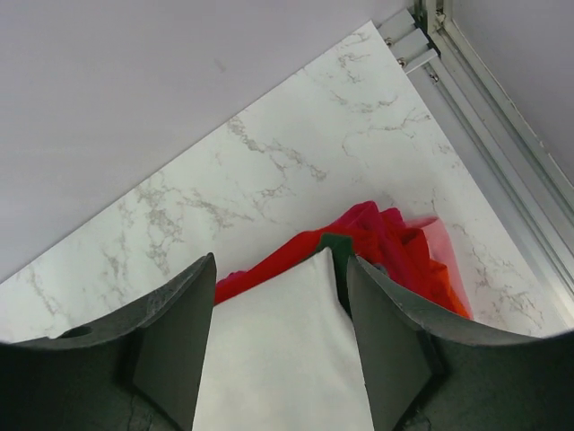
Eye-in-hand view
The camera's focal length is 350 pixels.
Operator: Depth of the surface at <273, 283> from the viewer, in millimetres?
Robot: That's 255 millimetres.
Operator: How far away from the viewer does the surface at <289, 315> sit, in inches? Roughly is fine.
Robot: Looks like 10 inches.
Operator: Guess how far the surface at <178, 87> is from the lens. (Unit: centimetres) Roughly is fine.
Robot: Estimated at 36 centimetres.
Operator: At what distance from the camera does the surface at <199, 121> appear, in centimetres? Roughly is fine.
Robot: 42 centimetres.
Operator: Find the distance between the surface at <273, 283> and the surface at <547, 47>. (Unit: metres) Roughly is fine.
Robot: It comes to 0.26 metres.
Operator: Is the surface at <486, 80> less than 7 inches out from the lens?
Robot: no
